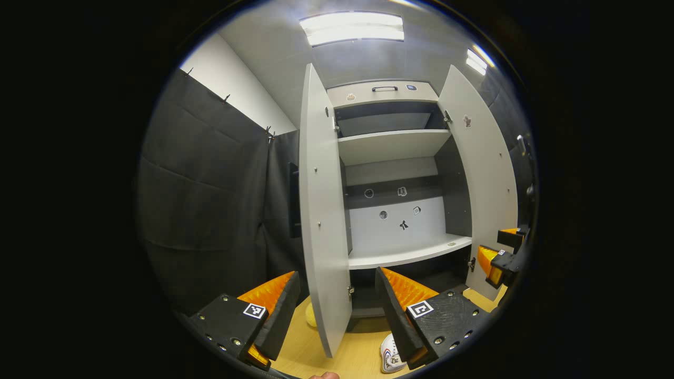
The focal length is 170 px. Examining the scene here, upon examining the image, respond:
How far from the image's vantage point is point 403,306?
0.233 feet

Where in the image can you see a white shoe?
(392, 355)

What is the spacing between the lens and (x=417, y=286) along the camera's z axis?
8.9 centimetres

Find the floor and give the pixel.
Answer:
[341, 355]

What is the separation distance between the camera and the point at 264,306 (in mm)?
72

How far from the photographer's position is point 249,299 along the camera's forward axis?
0.08 m

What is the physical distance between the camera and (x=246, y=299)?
0.247ft

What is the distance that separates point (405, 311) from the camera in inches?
2.51

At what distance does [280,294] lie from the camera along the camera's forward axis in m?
0.09
